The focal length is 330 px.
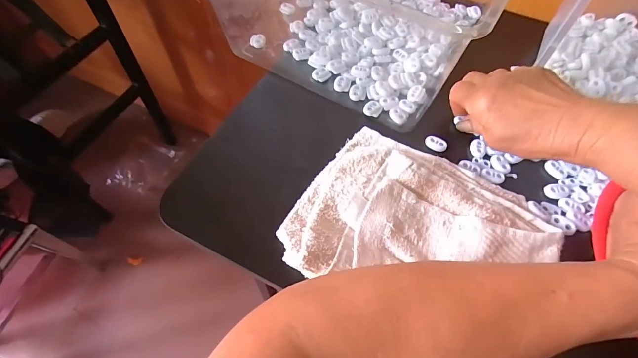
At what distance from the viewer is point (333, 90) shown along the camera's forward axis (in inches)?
15.11

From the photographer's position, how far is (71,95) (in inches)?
55.94

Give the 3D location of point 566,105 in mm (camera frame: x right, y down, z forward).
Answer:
(193, -57, 254)

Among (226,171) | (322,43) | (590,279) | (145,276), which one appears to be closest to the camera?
(590,279)

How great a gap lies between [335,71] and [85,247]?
3.055 ft

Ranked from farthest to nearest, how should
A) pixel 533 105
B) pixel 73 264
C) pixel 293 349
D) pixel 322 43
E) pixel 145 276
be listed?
pixel 145 276 → pixel 73 264 → pixel 322 43 → pixel 533 105 → pixel 293 349

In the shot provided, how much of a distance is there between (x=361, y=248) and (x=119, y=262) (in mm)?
1018

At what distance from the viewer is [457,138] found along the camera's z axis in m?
0.37

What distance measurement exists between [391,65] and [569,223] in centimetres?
24.6

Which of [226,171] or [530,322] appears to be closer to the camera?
[530,322]

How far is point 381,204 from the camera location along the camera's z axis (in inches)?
11.17

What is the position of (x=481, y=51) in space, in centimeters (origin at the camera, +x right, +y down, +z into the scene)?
(26.6, -20.9, 53.2)

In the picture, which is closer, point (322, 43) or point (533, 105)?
point (533, 105)

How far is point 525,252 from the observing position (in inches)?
10.73

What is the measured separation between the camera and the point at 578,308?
19.5cm

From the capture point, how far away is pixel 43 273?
918 millimetres

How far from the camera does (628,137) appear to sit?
0.707 ft

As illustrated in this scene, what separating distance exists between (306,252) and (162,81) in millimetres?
992

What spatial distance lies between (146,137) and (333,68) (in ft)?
3.69

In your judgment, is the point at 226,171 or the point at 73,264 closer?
the point at 226,171

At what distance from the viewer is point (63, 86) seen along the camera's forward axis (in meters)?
1.37

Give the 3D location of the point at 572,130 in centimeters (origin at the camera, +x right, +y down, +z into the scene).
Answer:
(18.9, -3.6, 24.3)

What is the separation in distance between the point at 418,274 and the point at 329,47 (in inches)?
12.13
